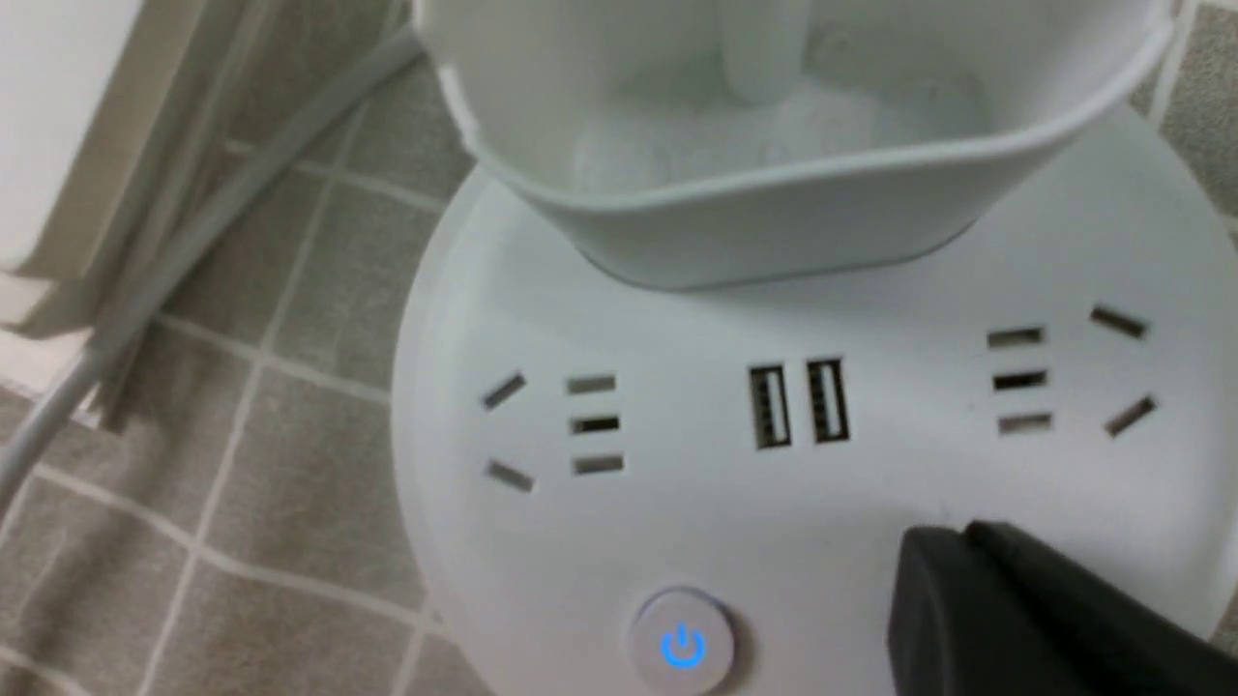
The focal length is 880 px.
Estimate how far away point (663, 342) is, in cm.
13.6
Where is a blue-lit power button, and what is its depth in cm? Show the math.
Location: (681, 641)
Edges: (629, 642), (734, 642)
Apparent span = 734 - 629 = 105 px
Actual span ≈ 1.6 cm
Depth = focal length · actual span / apparent span = 880 · 1.6 / 105 = 13.4 cm
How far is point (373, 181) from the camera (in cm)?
17.1
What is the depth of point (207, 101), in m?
0.172
